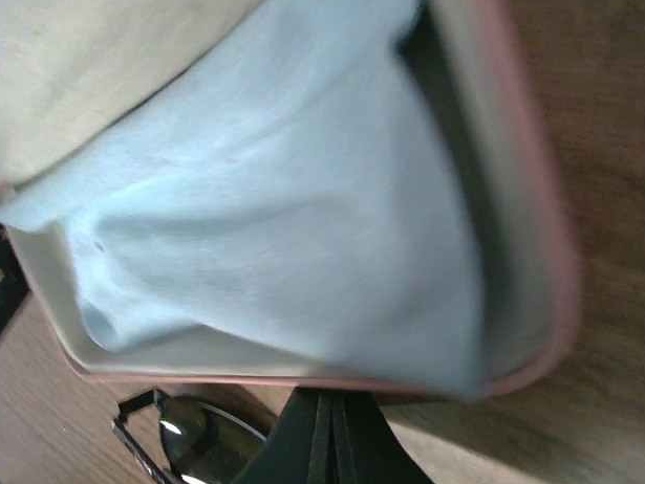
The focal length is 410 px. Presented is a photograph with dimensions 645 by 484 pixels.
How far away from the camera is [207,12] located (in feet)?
0.253

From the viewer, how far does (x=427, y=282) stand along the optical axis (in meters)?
0.072

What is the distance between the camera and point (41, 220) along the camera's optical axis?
0.134 metres

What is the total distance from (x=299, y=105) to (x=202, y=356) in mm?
75

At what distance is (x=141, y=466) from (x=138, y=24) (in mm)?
189

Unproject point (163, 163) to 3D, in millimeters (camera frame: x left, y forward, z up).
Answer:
(35, 91, 17)

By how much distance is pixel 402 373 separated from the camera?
8.0 centimetres

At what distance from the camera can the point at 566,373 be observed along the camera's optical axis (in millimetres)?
67

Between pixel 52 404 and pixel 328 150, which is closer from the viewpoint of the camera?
pixel 328 150

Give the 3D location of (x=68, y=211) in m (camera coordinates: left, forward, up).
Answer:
(0.077, 0.123, 0.009)

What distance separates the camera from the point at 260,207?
3.24 inches

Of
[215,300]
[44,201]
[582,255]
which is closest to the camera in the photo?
[582,255]

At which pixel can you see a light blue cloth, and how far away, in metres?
(282, 200), 0.079 metres

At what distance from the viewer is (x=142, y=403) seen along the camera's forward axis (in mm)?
147

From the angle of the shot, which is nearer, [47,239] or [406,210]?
[406,210]

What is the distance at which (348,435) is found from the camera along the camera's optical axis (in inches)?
2.53

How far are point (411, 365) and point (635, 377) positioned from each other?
0.035 m

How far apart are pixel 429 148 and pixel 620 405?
0.168 ft
